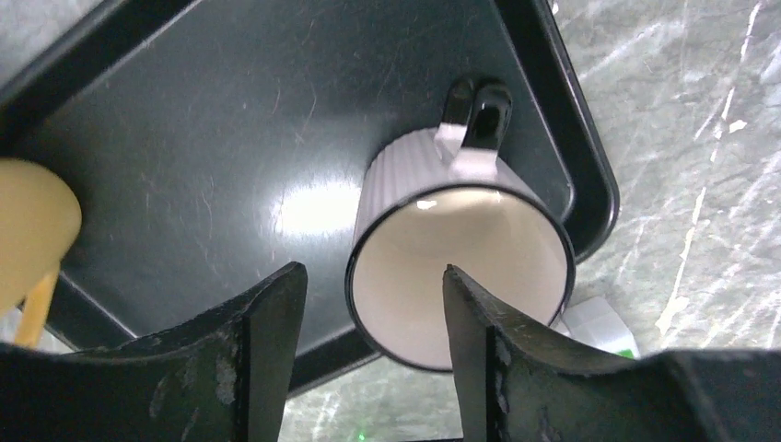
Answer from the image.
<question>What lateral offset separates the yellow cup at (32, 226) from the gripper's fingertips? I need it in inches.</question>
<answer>left by 6.9</answer>
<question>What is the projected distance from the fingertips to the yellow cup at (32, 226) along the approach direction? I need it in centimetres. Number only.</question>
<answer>4.2</answer>
